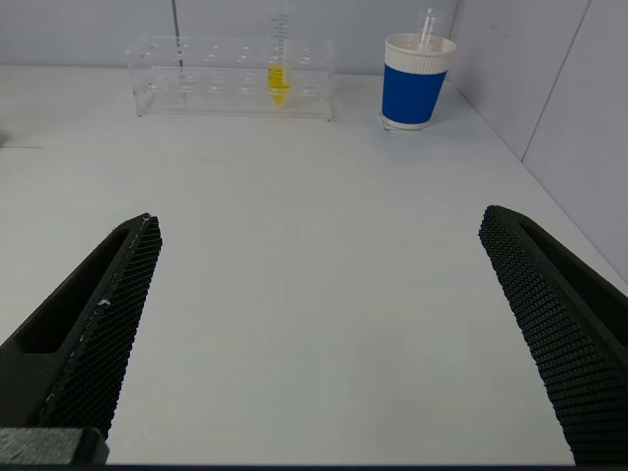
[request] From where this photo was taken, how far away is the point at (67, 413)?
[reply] It's roughly 68 millimetres from the lens.
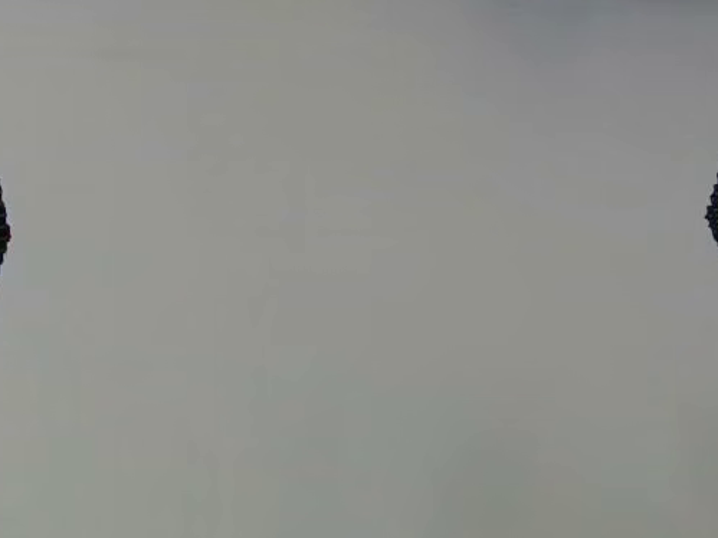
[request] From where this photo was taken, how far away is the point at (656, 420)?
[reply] It's roughly 280 millimetres from the lens.
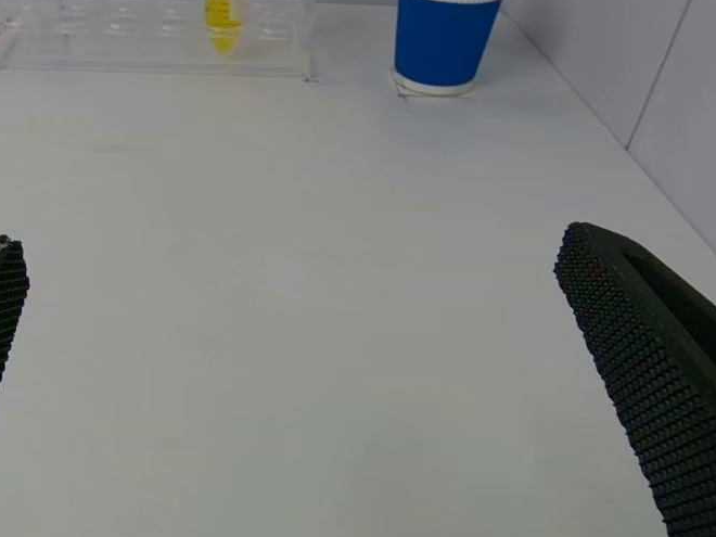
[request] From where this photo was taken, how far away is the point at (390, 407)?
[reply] It's roughly 280 millimetres from the lens.
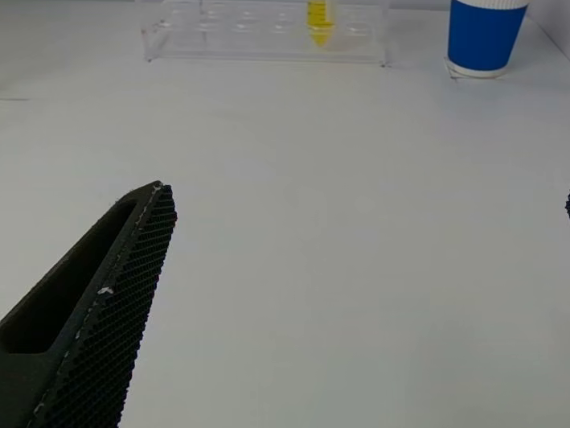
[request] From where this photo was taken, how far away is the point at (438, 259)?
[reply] It's roughly 298 millimetres from the lens.
